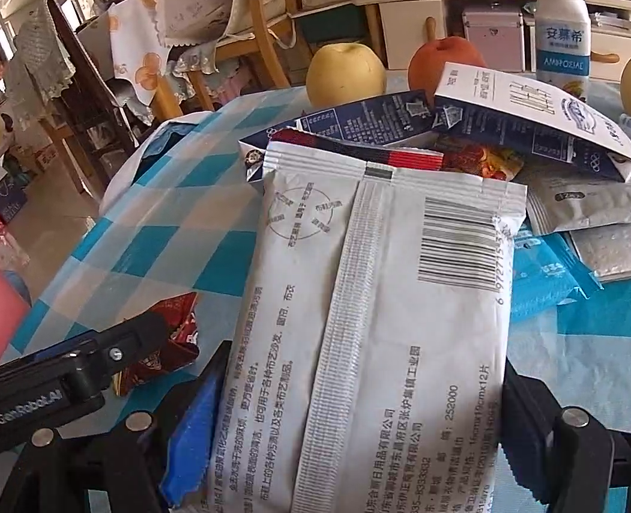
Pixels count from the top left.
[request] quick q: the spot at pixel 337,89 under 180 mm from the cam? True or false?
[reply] False
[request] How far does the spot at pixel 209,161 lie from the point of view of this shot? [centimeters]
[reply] 38 cm
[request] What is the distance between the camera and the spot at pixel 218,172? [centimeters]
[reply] 35 cm
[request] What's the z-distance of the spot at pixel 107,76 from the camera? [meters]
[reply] 1.16 m
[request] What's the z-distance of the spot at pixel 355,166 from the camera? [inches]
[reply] 5 in
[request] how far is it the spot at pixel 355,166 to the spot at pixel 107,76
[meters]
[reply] 1.49 m
